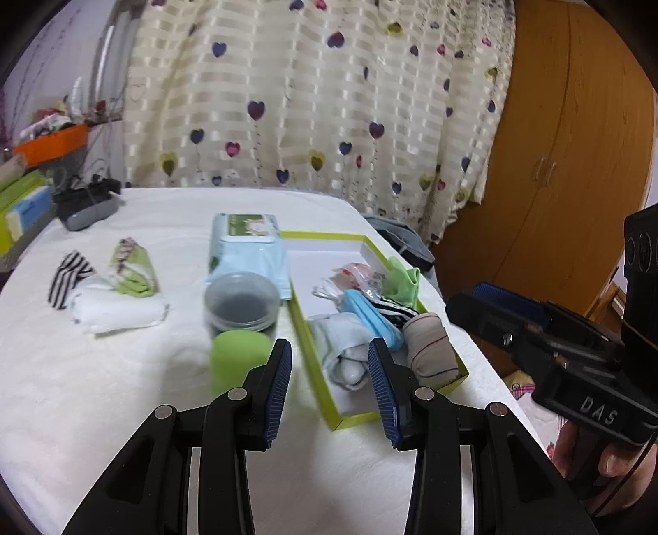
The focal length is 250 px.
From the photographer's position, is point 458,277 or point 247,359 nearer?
point 247,359

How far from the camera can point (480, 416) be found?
0.066 metres

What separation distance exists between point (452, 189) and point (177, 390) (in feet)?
3.488

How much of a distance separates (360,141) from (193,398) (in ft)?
2.846

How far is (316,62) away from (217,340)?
2.579 feet

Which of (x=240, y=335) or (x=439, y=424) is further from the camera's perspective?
(x=240, y=335)

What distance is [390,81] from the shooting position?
66.1cm

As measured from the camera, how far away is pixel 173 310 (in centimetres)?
24.7

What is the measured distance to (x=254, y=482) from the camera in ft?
0.452

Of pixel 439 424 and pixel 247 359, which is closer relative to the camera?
pixel 439 424

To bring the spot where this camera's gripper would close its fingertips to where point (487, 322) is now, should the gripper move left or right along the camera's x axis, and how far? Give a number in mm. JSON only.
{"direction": "right", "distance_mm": 77}

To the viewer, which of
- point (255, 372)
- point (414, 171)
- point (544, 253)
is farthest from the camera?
point (414, 171)

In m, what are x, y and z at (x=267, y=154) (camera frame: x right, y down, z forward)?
(-0.188, -0.386, 0.699)

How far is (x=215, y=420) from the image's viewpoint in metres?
0.062

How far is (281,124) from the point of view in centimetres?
62.1

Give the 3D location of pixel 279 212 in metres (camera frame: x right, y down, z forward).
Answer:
(-0.100, -0.138, 0.499)

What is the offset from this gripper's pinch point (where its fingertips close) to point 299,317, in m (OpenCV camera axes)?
(-0.029, 0.003, 0.120)

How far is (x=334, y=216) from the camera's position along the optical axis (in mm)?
546

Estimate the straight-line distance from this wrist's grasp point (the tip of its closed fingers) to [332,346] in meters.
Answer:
0.086

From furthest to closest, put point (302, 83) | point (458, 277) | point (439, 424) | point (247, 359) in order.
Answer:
point (458, 277)
point (302, 83)
point (247, 359)
point (439, 424)

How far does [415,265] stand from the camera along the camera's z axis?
0.744 meters

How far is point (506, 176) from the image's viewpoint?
763mm

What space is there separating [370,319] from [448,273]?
98.4cm

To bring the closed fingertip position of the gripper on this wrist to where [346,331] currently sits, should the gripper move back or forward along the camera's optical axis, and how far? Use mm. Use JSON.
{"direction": "forward", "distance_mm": 88}

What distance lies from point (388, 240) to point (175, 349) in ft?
2.256

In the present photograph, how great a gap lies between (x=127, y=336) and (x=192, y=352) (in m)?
0.081

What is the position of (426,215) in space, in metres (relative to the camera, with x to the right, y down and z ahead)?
(0.438, -0.286, 1.045)
